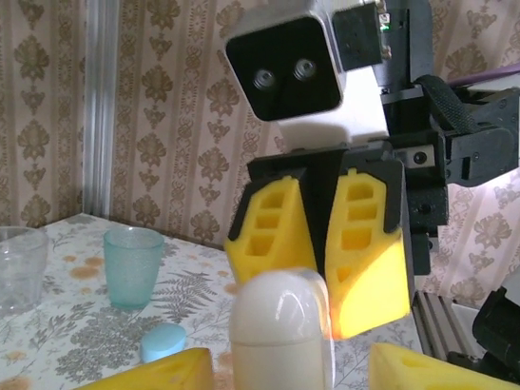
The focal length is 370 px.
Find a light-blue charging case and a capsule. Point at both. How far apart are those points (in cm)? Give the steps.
Light-blue charging case: at (163, 341), depth: about 42.5 cm
Capsule: at (280, 361), depth: about 8.5 cm
Gap across the image: about 16.9 cm
Depth gap = 42.5 - 8.5 = 34.0 cm
Straight-line distance = sqrt(gap across the image^2 + depth gap^2) = sqrt(16.9^2 + 34.0^2) = 38.0 cm
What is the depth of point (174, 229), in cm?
83.0
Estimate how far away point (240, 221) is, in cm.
15.1
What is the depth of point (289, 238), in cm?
14.1
